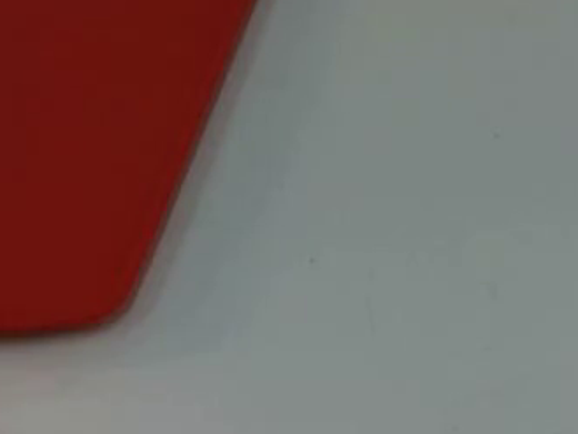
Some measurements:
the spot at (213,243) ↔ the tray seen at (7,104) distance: 7 inches
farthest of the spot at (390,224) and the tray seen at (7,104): the tray seen at (7,104)
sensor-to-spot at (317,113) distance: 24 inches
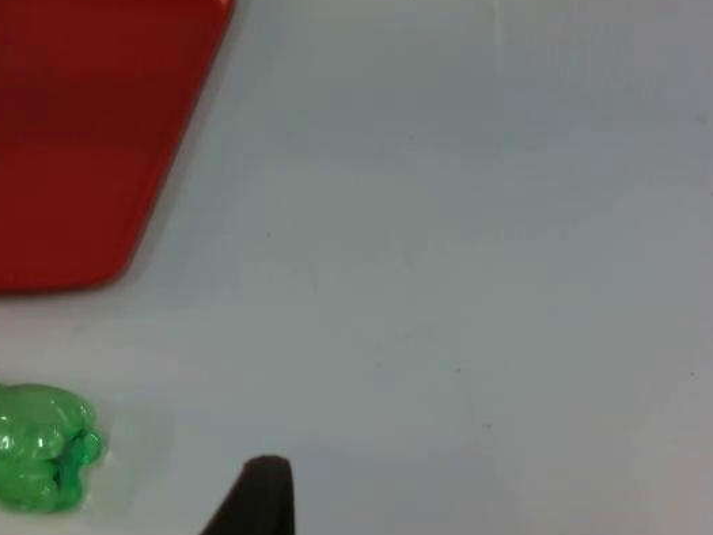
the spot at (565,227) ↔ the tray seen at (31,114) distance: 15 inches
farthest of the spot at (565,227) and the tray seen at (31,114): the tray seen at (31,114)
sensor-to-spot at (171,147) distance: 23 inches
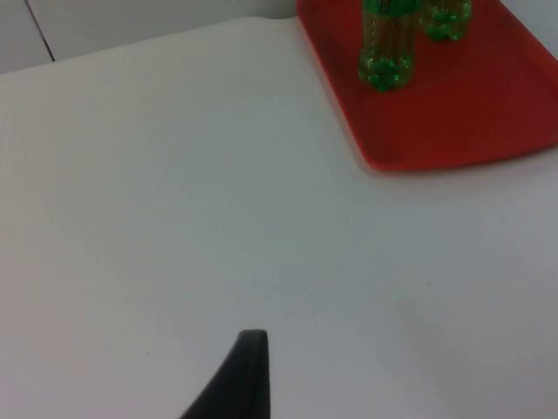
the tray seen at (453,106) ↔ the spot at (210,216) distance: 12 inches
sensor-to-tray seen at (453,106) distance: 23 inches
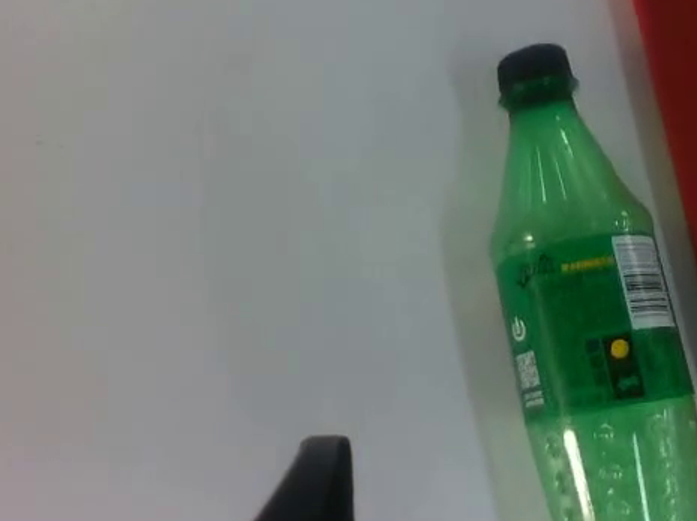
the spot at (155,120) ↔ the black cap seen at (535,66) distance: 6 inches
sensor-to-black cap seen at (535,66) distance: 14 inches
